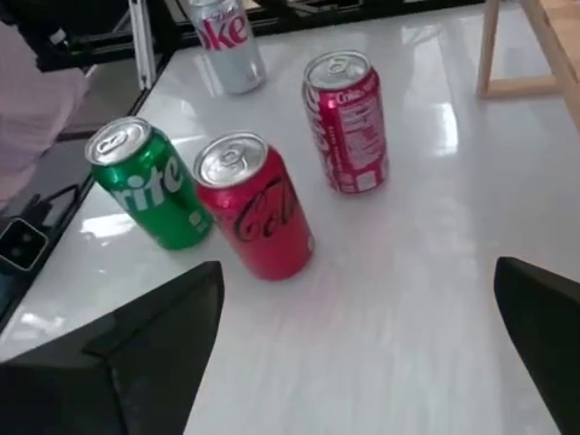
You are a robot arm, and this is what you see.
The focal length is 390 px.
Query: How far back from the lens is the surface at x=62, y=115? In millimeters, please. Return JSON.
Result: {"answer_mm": 2566}
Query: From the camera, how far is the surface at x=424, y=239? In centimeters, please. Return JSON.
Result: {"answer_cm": 33.3}
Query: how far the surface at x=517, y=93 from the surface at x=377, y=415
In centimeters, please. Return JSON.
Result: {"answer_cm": 36.7}
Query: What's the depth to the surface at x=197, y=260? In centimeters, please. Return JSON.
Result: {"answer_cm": 38.8}
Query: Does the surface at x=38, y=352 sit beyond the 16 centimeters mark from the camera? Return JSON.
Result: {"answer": false}
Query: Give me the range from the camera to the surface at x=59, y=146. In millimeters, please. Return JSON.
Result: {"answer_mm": 2387}
